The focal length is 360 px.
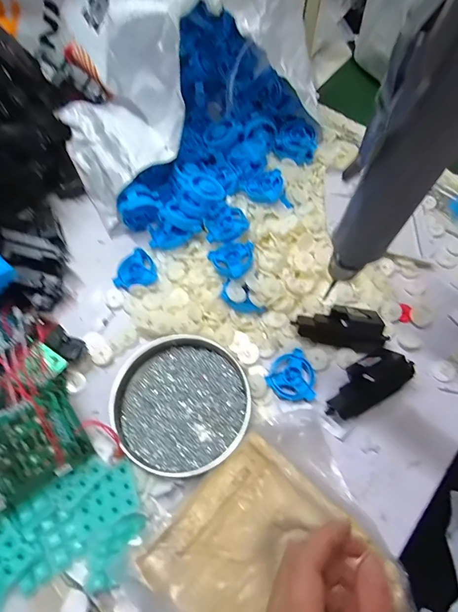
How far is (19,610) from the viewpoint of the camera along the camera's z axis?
28.9 centimetres

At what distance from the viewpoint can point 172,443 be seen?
0.356 meters

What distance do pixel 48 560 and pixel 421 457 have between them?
0.356 metres

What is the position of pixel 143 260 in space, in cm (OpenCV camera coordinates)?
(-10.6, -5.7, 44.2)

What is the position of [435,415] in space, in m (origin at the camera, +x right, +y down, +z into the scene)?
(0.216, 0.115, 0.373)

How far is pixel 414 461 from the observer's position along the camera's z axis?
1.159 ft

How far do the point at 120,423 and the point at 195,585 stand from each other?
0.154 meters

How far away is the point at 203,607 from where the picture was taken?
27.9 cm

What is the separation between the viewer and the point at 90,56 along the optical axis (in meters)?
0.453

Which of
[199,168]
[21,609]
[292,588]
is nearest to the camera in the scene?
[292,588]

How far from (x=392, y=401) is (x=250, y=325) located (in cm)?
17.1

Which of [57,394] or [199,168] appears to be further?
[199,168]

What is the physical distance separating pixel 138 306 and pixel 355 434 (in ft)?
0.908

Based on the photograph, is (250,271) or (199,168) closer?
(250,271)

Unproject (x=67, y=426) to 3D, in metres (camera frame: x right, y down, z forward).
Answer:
(-0.146, 0.110, 0.324)

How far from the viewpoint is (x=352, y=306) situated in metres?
0.420

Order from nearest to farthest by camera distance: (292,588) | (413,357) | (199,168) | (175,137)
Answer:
(292,588) → (413,357) → (175,137) → (199,168)

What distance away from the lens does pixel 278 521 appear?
310 mm

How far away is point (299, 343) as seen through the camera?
40.4cm

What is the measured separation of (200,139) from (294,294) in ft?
0.840

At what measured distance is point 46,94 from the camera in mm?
478

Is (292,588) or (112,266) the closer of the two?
(292,588)

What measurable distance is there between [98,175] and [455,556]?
0.588 m
